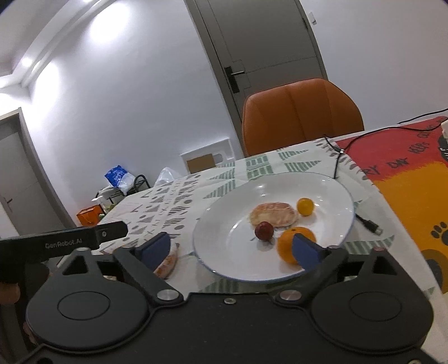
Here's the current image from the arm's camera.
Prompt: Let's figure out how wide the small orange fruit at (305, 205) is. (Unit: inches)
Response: 0.9 inches

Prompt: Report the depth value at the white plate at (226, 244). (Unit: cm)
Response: 27.7 centimetres

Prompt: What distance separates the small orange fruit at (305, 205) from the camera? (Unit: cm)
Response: 26.5 centimetres

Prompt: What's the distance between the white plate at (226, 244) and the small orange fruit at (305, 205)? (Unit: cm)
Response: 11.9 centimetres

